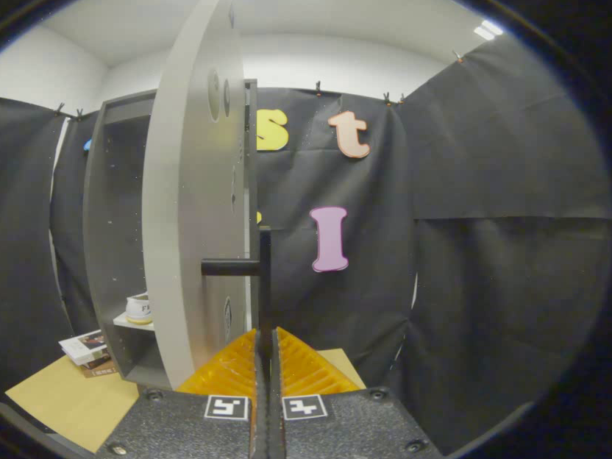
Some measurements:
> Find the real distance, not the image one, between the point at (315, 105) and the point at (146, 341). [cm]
about 137.2 cm
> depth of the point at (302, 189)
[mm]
about 1036 mm
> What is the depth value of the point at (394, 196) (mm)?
about 1089 mm
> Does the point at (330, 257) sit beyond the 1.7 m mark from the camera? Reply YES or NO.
NO
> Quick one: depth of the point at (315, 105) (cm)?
about 104.7 cm
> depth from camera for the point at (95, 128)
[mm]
about 342 mm
